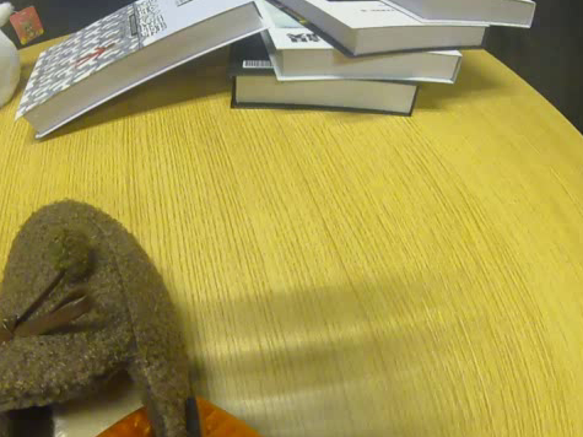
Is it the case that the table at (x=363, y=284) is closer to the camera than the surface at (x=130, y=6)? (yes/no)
Yes.
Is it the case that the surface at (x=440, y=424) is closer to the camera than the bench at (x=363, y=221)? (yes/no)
Yes.
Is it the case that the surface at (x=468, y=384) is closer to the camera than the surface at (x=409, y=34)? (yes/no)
Yes.
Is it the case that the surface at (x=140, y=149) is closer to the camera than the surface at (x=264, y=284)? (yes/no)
No.
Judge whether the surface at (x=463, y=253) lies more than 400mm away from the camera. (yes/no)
No.
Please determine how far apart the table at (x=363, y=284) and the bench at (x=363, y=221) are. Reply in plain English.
Approximately 51mm.
